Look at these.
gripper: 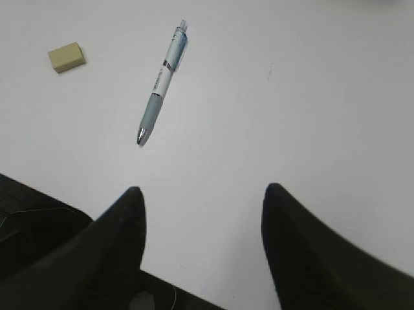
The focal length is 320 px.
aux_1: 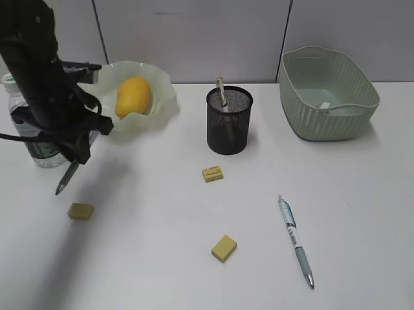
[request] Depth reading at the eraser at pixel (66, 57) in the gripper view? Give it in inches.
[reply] The eraser at pixel (66, 57) in the gripper view sits about 13.0 inches away.
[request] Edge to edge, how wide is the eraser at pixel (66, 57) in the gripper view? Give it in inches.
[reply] 0.9 inches
